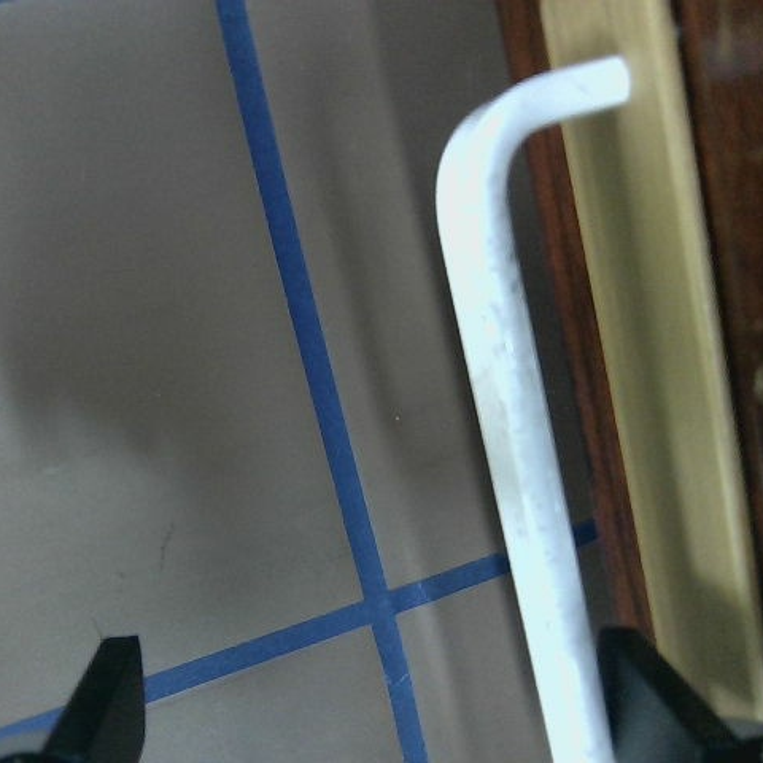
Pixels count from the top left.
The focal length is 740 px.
Please estimate the fingertips' distance from the whitish handle at pixel <514, 445>.
A. 2.2 inches
B. 0.9 inches
C. 1.5 inches
A
